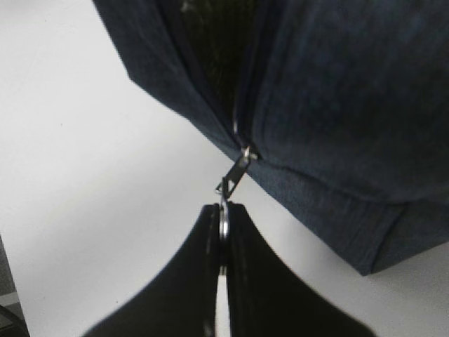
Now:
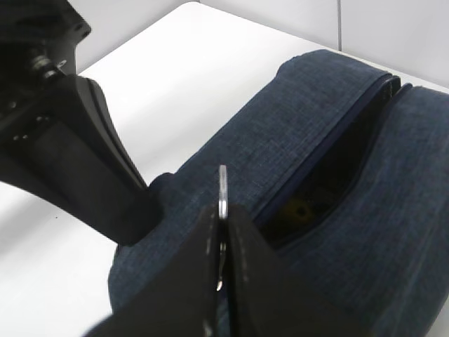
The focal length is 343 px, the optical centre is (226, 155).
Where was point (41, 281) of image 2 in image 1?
[25, 43]
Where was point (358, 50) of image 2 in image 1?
out of view
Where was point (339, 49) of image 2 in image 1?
out of view
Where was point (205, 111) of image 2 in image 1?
out of view
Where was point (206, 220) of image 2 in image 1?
on the gripper
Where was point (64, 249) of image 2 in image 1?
[53, 11]
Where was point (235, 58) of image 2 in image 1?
out of view
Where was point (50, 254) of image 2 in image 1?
[36, 16]
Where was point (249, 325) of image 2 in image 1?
on the gripper
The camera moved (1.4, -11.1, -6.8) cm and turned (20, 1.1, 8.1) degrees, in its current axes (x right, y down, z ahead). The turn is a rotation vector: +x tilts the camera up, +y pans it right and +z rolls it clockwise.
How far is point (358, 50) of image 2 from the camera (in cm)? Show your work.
Match in image 1: out of view, so can't triangulate
Estimated depth ≈ 51.6 cm
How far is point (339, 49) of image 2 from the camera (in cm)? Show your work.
Match in image 1: out of view, so can't triangulate
Estimated depth ≈ 54.3 cm
